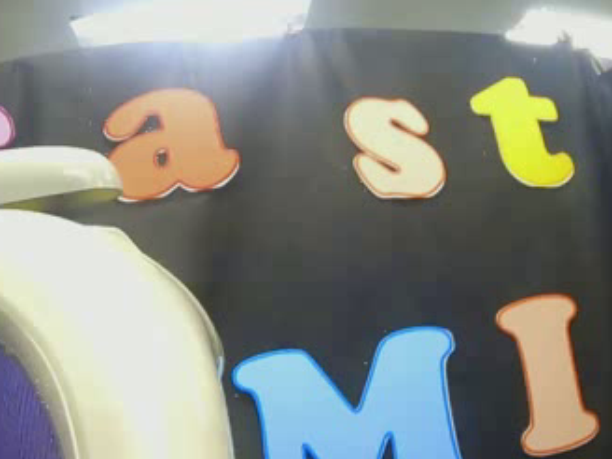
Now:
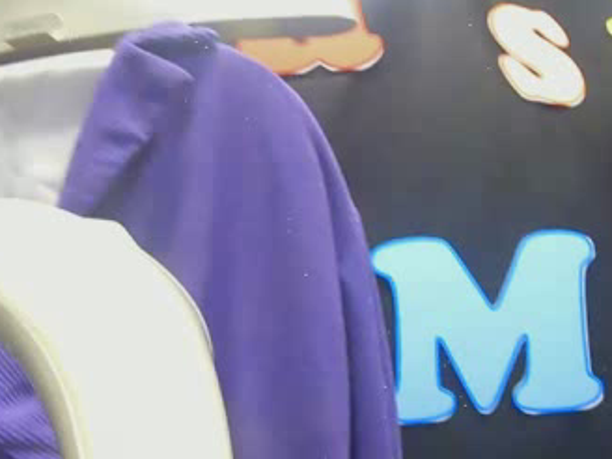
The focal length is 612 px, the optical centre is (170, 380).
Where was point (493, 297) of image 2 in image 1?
[355, 400]
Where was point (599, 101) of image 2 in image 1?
[460, 186]
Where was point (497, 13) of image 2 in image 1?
[354, 110]
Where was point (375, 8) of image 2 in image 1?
[233, 120]
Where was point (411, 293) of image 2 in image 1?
[274, 405]
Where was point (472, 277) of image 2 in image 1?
[333, 383]
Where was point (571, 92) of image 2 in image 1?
[429, 182]
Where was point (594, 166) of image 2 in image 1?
[454, 255]
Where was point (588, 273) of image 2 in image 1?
[449, 365]
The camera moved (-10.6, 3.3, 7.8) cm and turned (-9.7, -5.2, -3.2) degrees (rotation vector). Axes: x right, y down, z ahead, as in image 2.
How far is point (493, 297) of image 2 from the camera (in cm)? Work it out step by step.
Match in image 1: (355, 400)
Lens distortion: too large to triangulate
Estimated depth ≈ 78.4 cm
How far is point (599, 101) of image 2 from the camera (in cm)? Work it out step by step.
Match in image 1: (460, 186)
Lens distortion: too large to triangulate
Estimated depth ≈ 72.2 cm
